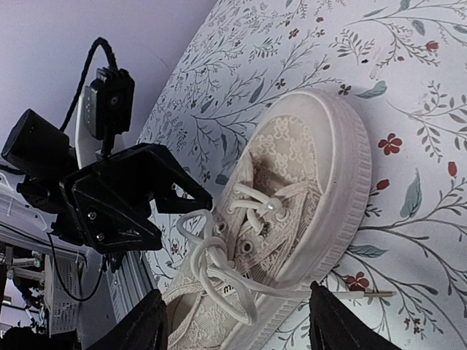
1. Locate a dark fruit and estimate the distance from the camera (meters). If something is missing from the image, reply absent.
absent
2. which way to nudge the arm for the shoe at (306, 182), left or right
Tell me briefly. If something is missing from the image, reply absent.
My answer: right.
